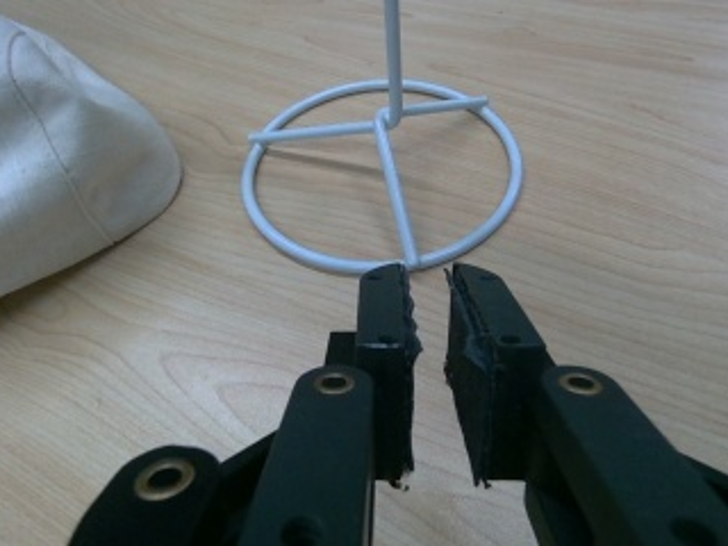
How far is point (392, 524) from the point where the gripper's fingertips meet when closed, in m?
0.077

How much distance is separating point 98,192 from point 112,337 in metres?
0.062

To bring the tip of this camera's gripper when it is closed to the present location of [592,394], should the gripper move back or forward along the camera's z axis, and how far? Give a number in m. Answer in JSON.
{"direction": "back", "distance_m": 0.045}

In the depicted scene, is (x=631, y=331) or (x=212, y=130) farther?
(x=212, y=130)

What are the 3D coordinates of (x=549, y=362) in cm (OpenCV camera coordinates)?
(2.9, 1.4, 7.5)

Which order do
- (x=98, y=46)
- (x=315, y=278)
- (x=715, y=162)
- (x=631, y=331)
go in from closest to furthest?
(x=631, y=331)
(x=315, y=278)
(x=715, y=162)
(x=98, y=46)

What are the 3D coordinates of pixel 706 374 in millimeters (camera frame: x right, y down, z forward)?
(118, 35, 165)

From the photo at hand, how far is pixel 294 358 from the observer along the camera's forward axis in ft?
0.600

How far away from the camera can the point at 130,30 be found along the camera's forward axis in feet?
1.158

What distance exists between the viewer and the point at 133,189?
22.6cm

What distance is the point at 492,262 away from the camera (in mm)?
202

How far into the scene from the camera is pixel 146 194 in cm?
23.3

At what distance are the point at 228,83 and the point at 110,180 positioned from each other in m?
0.118

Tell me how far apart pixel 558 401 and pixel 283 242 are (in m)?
0.162

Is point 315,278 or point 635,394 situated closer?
point 635,394

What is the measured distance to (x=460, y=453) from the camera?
0.515 feet

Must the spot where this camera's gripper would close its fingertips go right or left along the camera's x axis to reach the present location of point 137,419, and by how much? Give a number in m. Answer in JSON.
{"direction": "left", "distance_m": 0.091}

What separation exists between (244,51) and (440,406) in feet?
0.872

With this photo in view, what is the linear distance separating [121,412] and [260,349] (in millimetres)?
52

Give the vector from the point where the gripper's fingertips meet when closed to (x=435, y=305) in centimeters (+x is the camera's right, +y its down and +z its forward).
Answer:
(1.5, 0.6, 7.9)

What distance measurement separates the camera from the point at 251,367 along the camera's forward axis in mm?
182

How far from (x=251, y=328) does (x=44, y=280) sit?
0.099 metres

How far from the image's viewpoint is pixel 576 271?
19.5 centimetres

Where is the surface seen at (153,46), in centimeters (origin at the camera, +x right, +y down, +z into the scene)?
(-14.1, -15.2, 33.7)

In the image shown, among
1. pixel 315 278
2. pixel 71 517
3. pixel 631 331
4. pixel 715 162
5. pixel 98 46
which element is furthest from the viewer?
pixel 98 46

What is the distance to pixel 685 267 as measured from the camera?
19.1cm

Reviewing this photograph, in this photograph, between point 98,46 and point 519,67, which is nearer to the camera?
point 519,67
